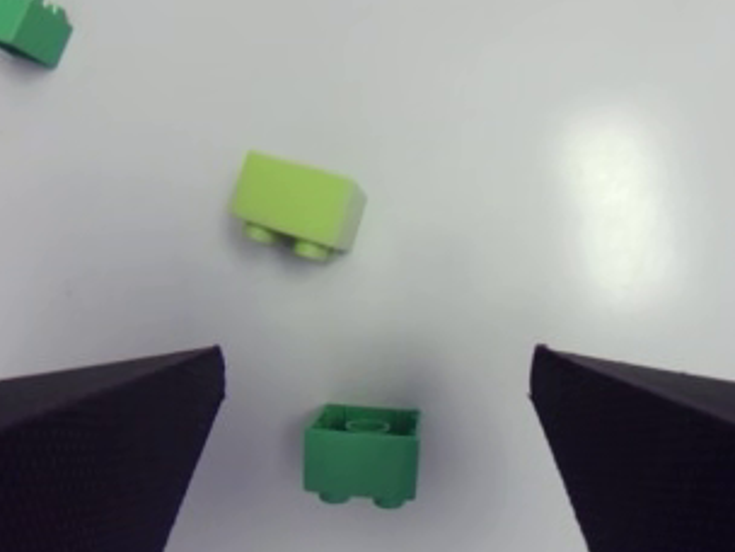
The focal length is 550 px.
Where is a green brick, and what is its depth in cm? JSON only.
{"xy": [296, 199], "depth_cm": 14.7}
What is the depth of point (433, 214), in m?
0.175
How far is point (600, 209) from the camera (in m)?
0.171
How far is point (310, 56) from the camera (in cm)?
18.3
